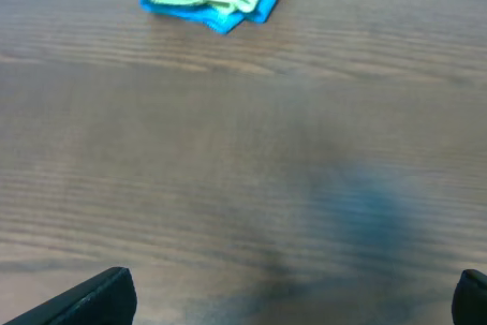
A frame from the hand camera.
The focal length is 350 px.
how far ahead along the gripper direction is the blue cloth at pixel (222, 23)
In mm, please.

approximately 305 mm

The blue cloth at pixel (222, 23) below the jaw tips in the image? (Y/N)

N

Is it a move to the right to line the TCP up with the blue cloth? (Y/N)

N

